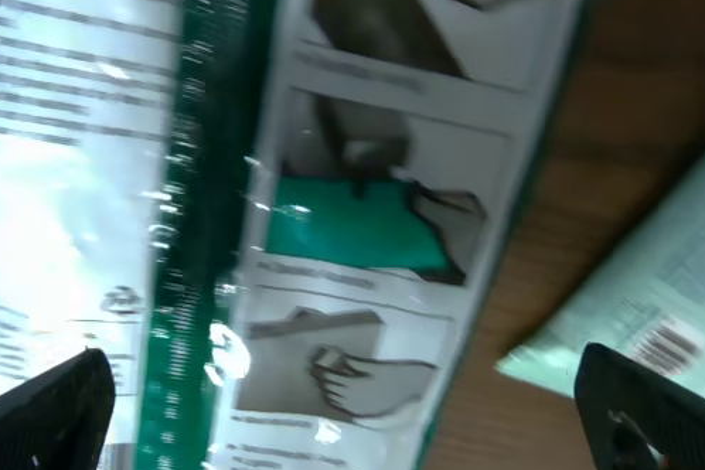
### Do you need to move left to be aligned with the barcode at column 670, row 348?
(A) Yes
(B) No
(B) No

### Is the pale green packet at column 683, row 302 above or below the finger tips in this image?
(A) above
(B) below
(A) above

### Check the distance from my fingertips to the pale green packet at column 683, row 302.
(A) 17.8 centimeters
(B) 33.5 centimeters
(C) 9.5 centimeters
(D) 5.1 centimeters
(C) 9.5 centimeters

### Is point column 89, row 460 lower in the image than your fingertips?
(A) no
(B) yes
(B) yes

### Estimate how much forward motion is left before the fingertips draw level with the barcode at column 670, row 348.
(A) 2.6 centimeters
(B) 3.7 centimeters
(A) 2.6 centimeters

